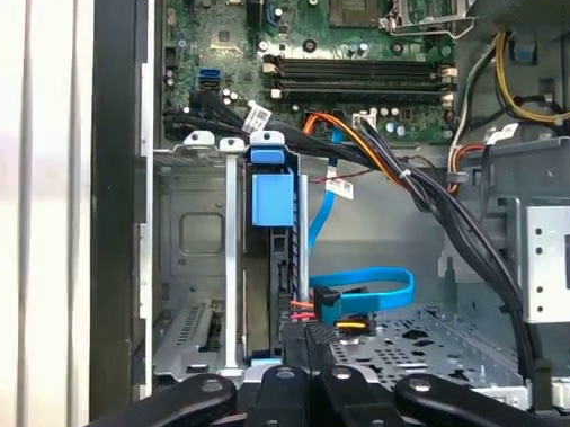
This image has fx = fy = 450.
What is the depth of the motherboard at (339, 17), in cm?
36.8
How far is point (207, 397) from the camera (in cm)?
10.7
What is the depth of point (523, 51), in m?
0.40
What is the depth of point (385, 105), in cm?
37.4
